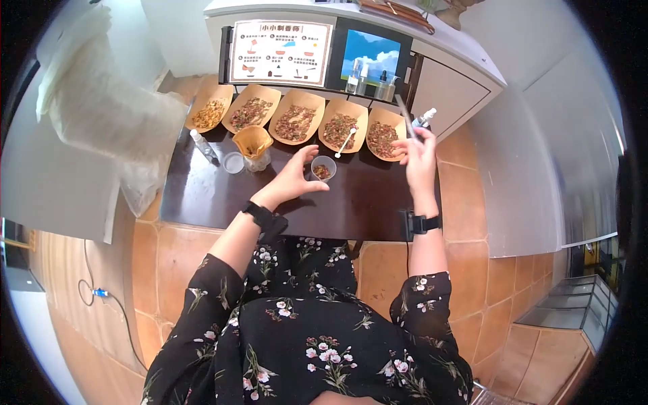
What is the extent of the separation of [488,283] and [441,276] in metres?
1.644

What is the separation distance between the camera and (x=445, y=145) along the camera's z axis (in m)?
1.451

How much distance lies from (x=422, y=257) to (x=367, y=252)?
0.816 m

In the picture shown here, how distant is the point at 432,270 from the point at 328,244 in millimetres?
309

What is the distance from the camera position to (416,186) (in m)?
0.341

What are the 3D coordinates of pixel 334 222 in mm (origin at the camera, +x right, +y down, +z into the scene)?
(55, 57, 596)

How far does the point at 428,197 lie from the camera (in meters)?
0.339

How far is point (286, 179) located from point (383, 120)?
37.6 centimetres

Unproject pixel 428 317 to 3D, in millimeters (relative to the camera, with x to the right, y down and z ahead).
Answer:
(195, 200, 280)

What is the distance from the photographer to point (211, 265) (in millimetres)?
312

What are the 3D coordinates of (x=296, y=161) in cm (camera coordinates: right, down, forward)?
(-3.9, -8.4, 42.2)

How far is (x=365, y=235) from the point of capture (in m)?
0.623

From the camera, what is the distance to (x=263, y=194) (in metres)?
0.388

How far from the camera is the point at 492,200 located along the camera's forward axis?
1.388 meters

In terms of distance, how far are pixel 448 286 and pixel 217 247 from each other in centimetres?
44.5

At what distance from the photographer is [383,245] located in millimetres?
1169

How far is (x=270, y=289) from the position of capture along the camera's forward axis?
1.412ft
